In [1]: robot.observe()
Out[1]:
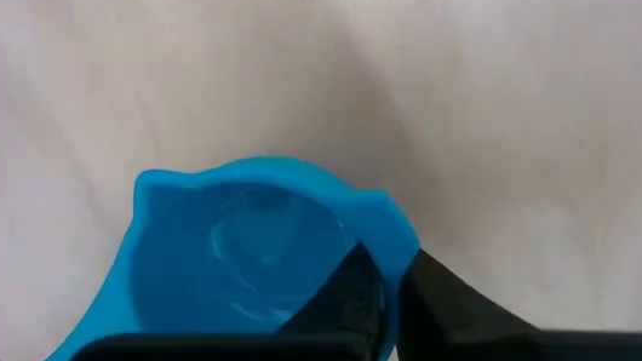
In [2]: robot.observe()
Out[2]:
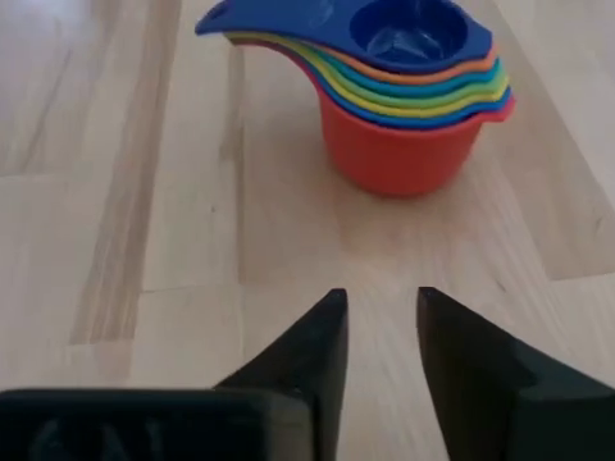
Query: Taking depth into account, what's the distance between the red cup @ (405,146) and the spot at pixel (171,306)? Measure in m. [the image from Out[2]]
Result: approximately 0.124m
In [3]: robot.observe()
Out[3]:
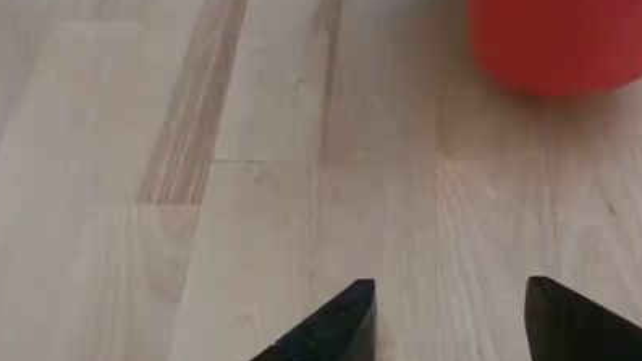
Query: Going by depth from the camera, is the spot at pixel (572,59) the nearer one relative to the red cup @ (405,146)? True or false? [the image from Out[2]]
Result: false
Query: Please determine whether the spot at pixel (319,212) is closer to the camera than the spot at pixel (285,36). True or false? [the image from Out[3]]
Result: true
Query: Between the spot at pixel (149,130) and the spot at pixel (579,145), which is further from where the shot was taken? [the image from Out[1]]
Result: the spot at pixel (149,130)
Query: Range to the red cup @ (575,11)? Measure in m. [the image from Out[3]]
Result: approximately 0.174m
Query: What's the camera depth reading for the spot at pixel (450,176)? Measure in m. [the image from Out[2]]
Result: approximately 0.200m
